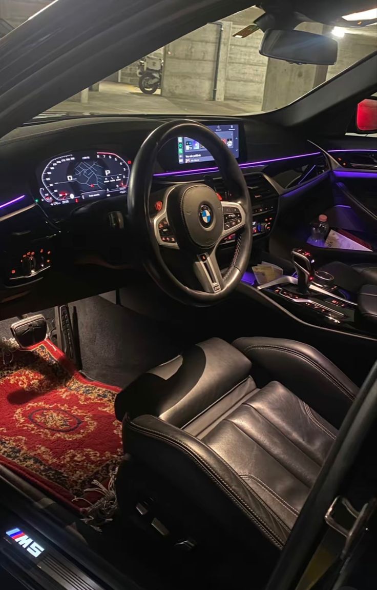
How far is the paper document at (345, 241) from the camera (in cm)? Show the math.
Opposite edges: (325, 240), (372, 250)
Real size ≈ 26.5 cm
Size in pixels = √((372 - 325)² + (250 - 240)²) = 48 px
Focal length ≈ 540 px
Distance = focal length × real size / size in pixels = 540 × 26.5 / 48 = 298.1 cm
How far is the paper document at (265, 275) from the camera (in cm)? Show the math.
Opposite edges: (255, 279), (282, 268)
Real size ≈ 13.5 cm
Size in pixels = √((282 - 255)² + (279 - 268)²) = 29 px
Distance = focal length × real size / size in pixels = 540 × 13.5 / 29 = 251.4 cm
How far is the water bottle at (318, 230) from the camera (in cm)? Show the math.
Opposite edges: (323, 214), (315, 246)
Real size ≈ 18.7 cm
Size in pixels = √((323 - 315)² + (246 - 214)²) = 33 px
Distance = focal length × real size / size in pixels = 540 × 18.7 / 33 = 306.0 cm
